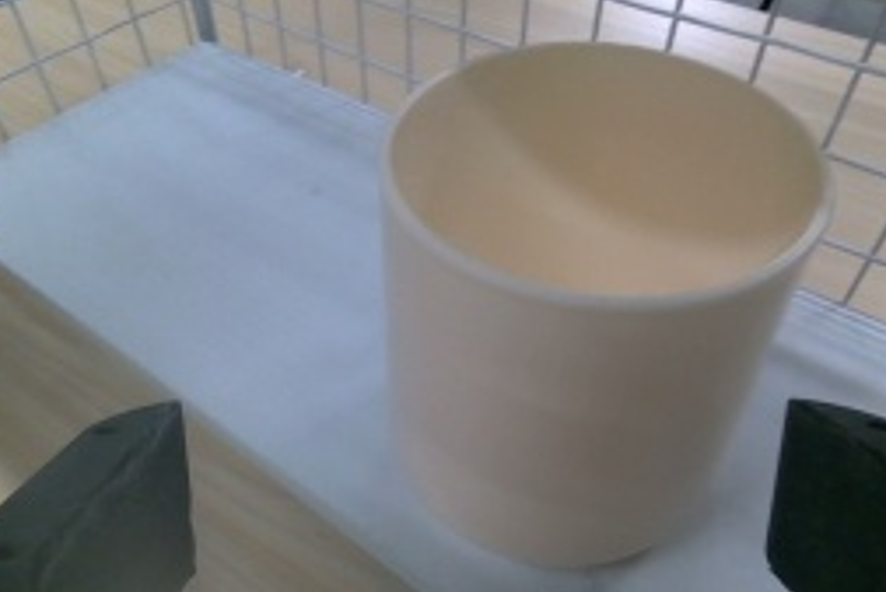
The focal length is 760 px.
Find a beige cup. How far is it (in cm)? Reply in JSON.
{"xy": [607, 180], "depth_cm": 17.9}
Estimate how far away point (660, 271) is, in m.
0.180
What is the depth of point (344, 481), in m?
0.202
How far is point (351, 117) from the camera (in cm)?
32.1
